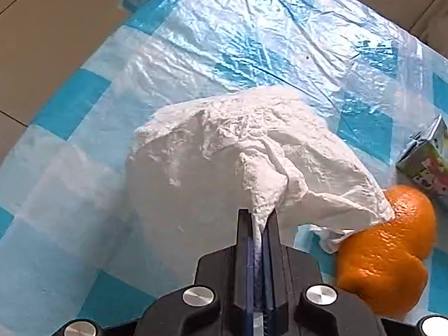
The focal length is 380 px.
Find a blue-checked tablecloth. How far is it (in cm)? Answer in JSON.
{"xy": [56, 155], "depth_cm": 20.5}
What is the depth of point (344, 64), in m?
0.355
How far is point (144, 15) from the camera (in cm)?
29.5
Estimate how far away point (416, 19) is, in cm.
110.0
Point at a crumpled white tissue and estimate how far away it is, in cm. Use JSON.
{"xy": [240, 150], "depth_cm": 13.8}
